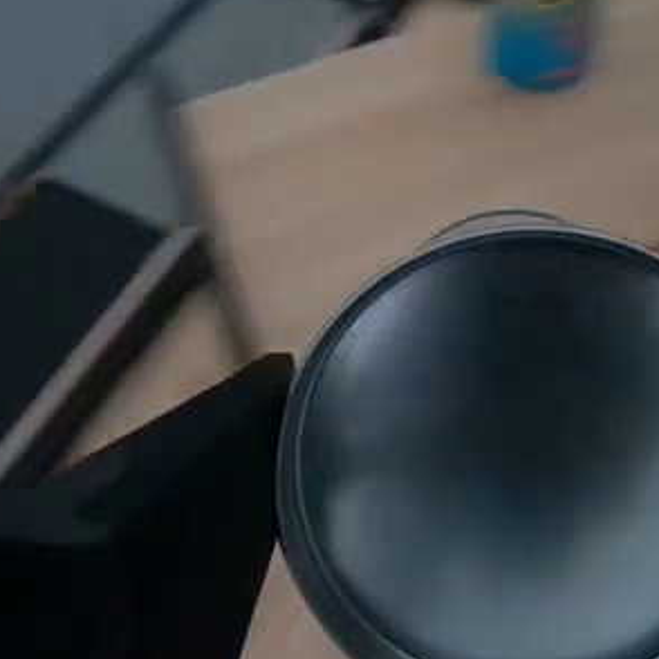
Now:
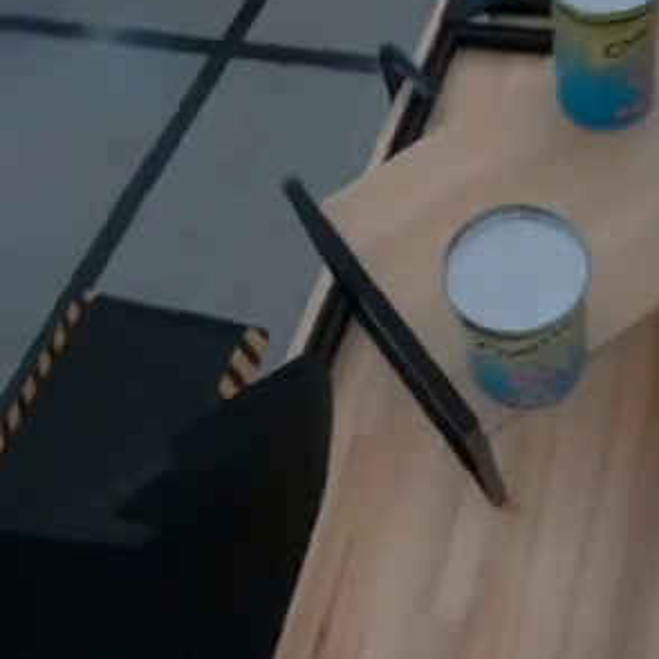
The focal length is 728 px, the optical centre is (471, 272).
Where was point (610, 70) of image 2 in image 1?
[542, 20]
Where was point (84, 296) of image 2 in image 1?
[28, 178]
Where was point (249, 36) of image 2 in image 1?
out of view
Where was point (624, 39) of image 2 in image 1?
out of view
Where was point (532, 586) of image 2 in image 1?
hidden
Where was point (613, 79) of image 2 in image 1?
[543, 32]
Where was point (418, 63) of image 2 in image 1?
out of view
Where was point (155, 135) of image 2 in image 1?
[146, 29]
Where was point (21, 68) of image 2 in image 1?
out of view
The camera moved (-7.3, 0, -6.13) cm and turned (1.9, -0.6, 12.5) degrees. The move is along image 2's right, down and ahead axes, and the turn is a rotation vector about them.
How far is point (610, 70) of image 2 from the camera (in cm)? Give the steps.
Same point in image 1: (542, 20)
Lens distortion: small
Without the rotation = (542, 20) rotated by (-1.9, 0.6, -12.5) degrees = (496, 36)
Disparity in x = 496 − 610 = -114 px
Pixels from centre = 496 − 471 = 25 px
Depth = (focal length × move right − pixels from centre × move ahead) ÷ disparity = (728 × (-7.3) − 25 × (-6.13)) ÷ (-114) = (-5314.4 − (-153.25)) ÷ (-114) = -5161.15 ÷ (-114) = 45.3 cm
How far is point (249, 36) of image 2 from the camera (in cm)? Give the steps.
Same point in image 1: out of view, so can't triangulate
Depth ≈ 202.4 cm
